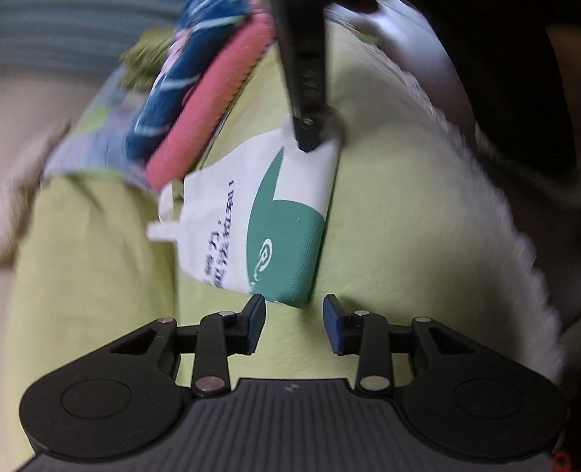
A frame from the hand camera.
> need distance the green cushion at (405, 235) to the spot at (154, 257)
55.7 cm
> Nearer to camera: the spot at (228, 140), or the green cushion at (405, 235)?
the green cushion at (405, 235)
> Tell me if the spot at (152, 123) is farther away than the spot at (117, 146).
no
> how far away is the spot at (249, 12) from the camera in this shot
35.4 cm
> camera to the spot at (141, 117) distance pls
54.9 cm
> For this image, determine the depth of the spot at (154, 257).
57.6 cm
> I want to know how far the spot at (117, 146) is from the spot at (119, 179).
11.2 cm
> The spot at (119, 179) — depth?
60.0 cm
